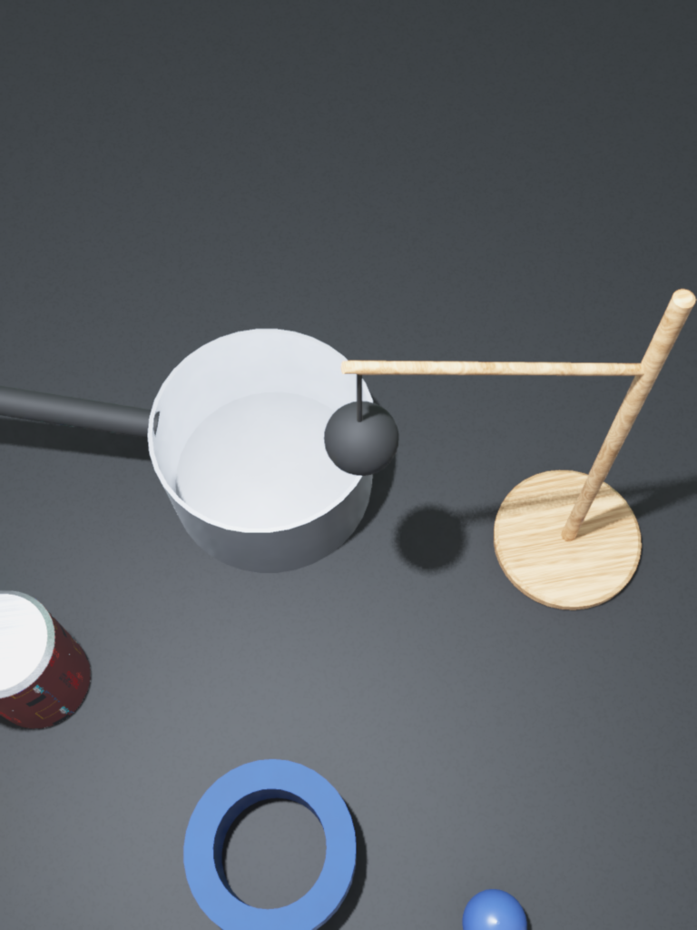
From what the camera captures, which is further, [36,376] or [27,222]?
[27,222]

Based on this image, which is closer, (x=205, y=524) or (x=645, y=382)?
(x=645, y=382)

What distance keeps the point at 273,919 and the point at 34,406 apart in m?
0.396

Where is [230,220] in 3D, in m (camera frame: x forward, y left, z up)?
(0.977, 0.110, 0.229)

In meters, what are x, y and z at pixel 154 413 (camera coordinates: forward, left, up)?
(0.784, 0.145, 0.038)

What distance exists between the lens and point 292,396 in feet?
2.927

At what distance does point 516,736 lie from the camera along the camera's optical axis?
0.774 m

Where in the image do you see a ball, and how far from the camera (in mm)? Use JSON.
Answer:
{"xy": [361, 439], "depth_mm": 573}

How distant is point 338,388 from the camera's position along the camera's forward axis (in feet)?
2.775

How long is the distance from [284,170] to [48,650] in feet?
1.727

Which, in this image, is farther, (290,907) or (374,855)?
(374,855)

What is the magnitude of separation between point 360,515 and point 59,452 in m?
0.261

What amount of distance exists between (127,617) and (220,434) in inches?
6.68

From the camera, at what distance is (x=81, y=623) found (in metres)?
0.814

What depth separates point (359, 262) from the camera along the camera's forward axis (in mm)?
954

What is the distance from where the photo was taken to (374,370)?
0.523 m

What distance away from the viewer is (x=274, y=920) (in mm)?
679

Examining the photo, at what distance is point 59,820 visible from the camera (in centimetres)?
75.3

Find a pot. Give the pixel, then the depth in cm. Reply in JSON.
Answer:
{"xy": [240, 446], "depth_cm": 87.3}
